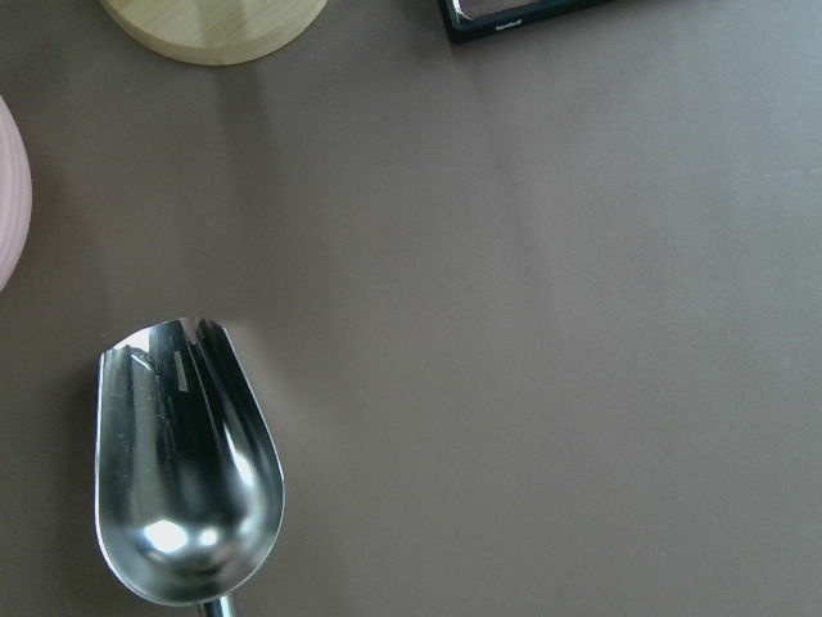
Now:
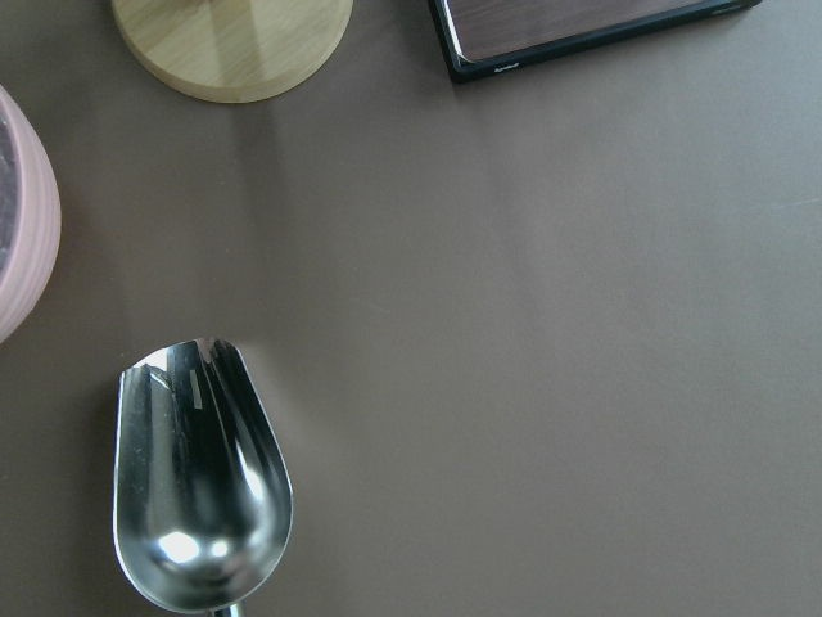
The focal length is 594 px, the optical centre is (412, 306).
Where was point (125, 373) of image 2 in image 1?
[105, 354]
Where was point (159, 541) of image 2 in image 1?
[145, 531]
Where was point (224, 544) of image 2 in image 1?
[213, 532]
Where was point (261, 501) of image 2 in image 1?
[251, 487]
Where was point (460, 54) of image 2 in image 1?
[459, 11]
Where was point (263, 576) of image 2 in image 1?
[255, 566]
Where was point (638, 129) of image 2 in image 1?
[649, 91]
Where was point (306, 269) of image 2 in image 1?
[296, 243]
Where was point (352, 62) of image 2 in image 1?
[343, 20]
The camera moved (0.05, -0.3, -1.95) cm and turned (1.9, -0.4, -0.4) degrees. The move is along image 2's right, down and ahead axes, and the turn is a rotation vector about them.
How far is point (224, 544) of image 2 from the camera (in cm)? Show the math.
Match in image 1: (213, 532)
Lens distortion: small
Without the rotation = (213, 532) rotated by (-1.9, 0.4, 0.4) degrees = (213, 553)
Disparity in x = 213 - 224 = -11 px
Pixels from centre = 213 - 412 = -199 px
Depth = (focal length * move right - pixels from centre * move ahead) / disparity = (594 * 0.05 - (-199) * (-1.95)) / (-11) = (29.7 - 388.05) / (-11) = -358.35 / (-11) = 32.6 cm
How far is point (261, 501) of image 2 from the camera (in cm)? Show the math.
Match in image 1: (251, 487)
Lens distortion: small
Without the rotation = (251, 487) rotated by (-1.9, 0.4, 0.4) degrees = (252, 507)
Disparity in x = 252 - 261 = -9 px, too small to triangulate
Estimated depth: about 32.6 cm
